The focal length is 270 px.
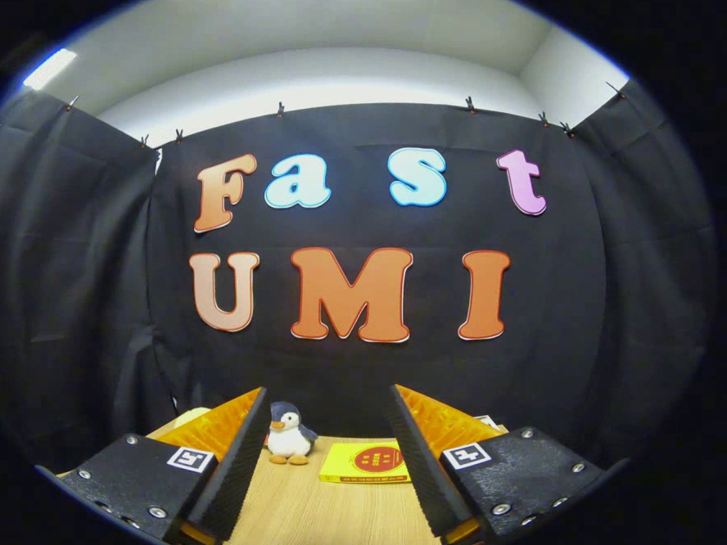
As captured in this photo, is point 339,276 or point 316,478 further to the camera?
point 339,276

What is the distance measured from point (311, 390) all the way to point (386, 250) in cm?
56.8

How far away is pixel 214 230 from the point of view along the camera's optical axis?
856mm

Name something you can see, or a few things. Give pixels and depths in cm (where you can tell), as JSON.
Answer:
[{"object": "small plush penguin", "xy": [289, 435], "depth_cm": 55.1}, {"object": "light wooden table", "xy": [306, 524]}]

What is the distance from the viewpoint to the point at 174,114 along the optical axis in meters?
0.904

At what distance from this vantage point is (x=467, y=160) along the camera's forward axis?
2.590 feet

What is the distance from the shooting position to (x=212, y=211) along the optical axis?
2.816 ft

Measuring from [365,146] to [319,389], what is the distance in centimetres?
93.4

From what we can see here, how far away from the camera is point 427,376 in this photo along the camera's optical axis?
76.1 cm

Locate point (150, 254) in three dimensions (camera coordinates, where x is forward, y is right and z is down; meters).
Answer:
(0.881, -0.902, -0.097)

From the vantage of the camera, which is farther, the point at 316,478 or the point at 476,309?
the point at 476,309

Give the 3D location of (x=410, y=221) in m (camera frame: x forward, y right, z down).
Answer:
(0.791, 0.144, -0.177)

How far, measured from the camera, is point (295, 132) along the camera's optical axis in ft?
2.768

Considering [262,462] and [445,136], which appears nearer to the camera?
[262,462]

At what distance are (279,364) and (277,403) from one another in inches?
8.90

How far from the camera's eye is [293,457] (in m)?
0.523

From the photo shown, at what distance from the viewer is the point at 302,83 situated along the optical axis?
867 millimetres

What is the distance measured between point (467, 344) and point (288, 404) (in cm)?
55.5
